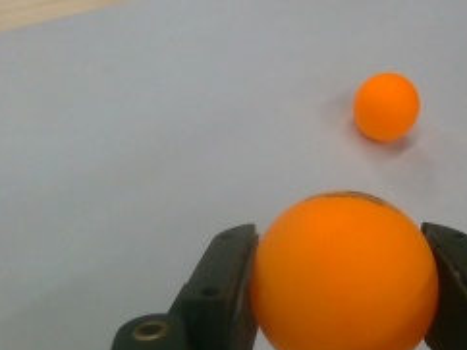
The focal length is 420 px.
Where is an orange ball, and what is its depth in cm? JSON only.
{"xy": [344, 285], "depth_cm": 7.0}
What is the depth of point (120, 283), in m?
0.188
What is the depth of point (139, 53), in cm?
27.0
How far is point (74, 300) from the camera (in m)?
0.180
